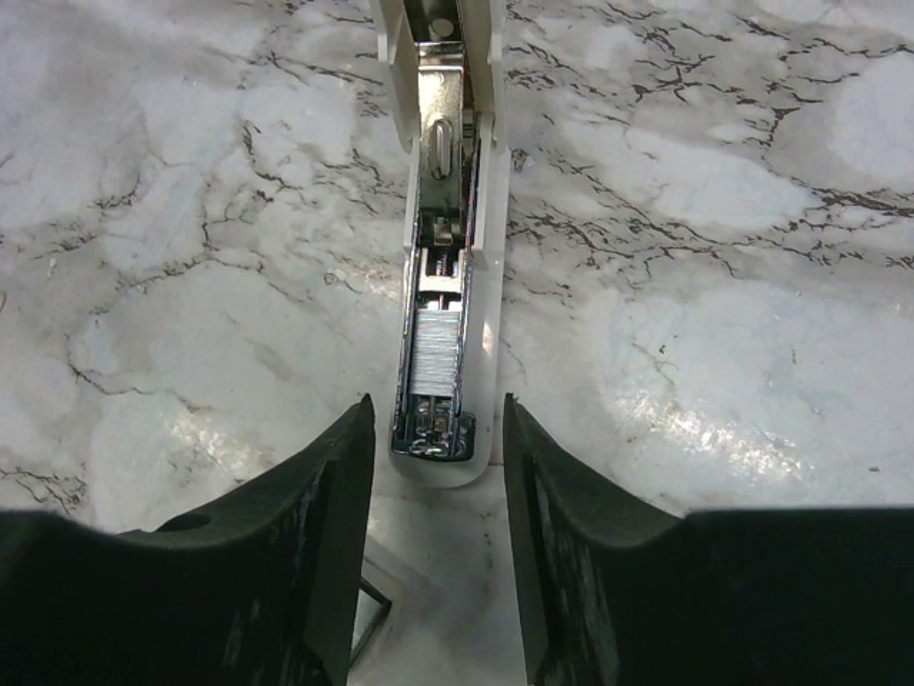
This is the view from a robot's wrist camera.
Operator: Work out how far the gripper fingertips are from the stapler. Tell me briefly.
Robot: The stapler is 3.6 inches away.
